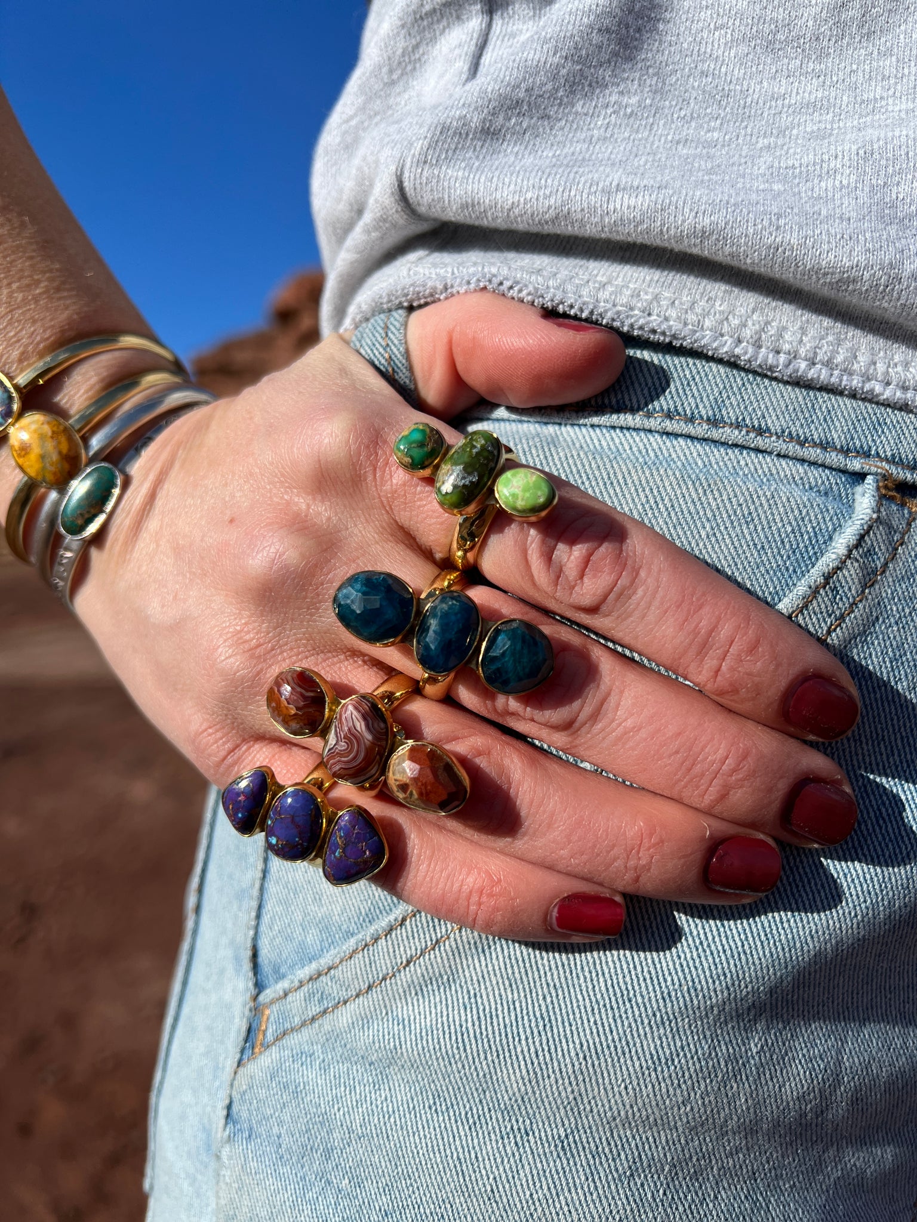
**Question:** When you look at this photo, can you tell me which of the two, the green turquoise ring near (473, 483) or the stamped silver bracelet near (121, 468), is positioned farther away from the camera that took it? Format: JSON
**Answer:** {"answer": "stamped silver bracelet"}

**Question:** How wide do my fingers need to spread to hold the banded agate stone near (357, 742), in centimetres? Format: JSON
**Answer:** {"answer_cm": 1.0}

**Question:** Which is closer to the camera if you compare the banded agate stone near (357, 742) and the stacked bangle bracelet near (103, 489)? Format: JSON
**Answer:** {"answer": "banded agate stone"}

